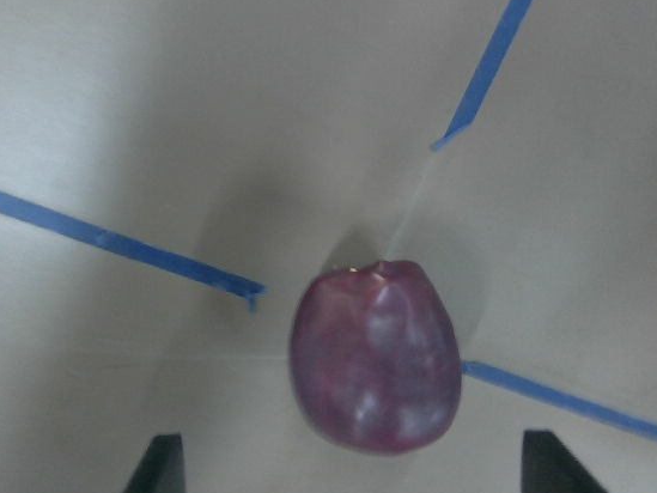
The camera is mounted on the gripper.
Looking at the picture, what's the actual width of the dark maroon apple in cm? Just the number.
8.1
